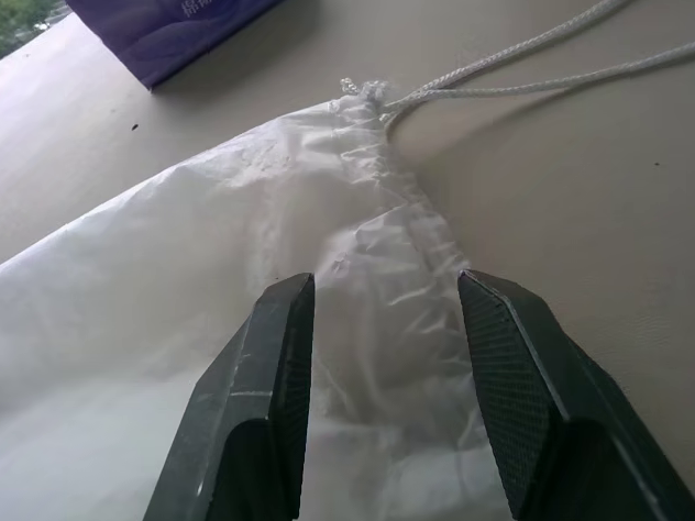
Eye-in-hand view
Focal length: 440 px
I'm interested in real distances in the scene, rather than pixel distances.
Input: Any idea how far the spot at (563, 124) is from the spot at (450, 275)?
Output: 73 mm
Input: Now determine: the spot at (67, 159) or the spot at (450, 275), which is farther from the camera?
Output: The spot at (67, 159) sits farther back.
Input: Can you tell me whether the spot at (563, 124) or the spot at (445, 307) is closer to the camera?
Output: The nearer one is the spot at (445, 307).
